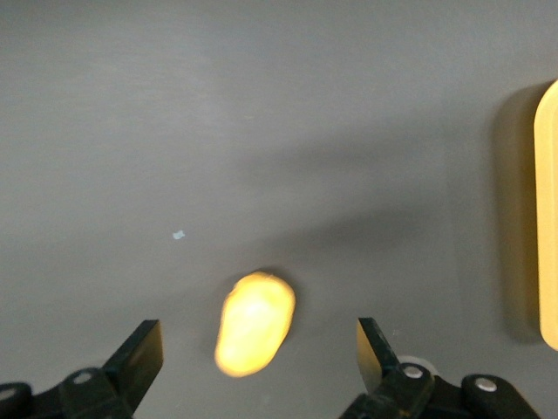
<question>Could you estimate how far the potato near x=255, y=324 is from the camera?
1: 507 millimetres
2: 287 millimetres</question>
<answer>2: 287 millimetres</answer>
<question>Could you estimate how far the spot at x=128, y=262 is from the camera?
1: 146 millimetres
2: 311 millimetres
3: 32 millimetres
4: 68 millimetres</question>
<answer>2: 311 millimetres</answer>
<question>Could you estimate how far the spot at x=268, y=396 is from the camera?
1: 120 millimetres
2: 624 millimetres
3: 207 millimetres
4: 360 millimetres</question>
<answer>4: 360 millimetres</answer>
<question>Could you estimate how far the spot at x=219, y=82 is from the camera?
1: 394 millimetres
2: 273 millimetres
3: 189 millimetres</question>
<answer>2: 273 millimetres</answer>
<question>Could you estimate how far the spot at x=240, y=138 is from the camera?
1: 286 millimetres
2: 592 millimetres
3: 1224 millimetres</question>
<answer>1: 286 millimetres</answer>
